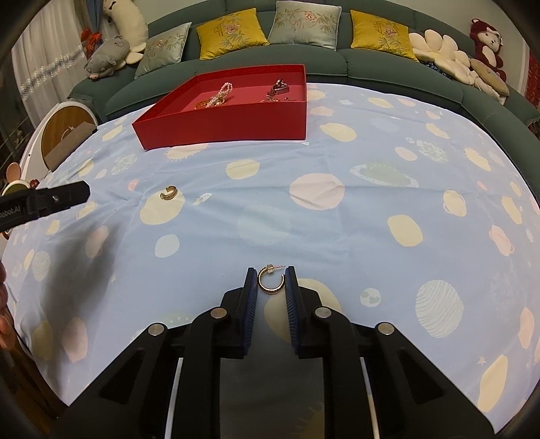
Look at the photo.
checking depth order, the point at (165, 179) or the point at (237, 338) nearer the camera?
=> the point at (237, 338)
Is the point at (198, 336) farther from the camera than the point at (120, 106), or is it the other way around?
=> the point at (120, 106)
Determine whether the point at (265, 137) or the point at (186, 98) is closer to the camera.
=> the point at (265, 137)
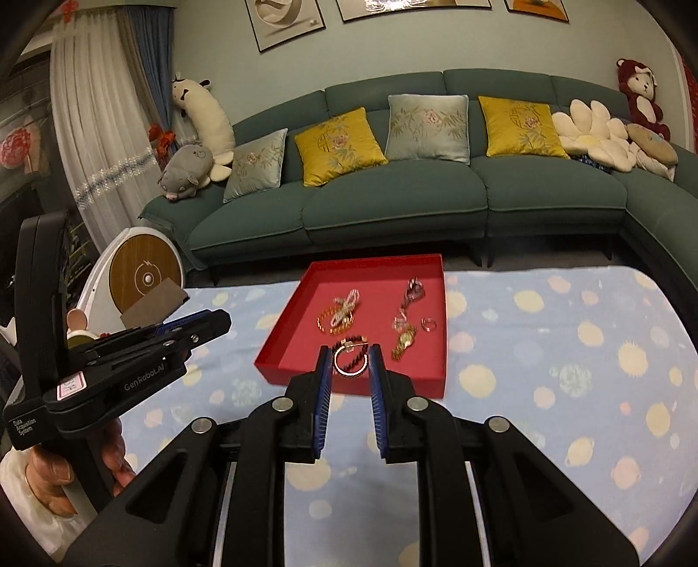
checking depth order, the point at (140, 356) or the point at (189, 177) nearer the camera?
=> the point at (140, 356)
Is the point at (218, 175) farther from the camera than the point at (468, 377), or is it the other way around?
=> the point at (218, 175)
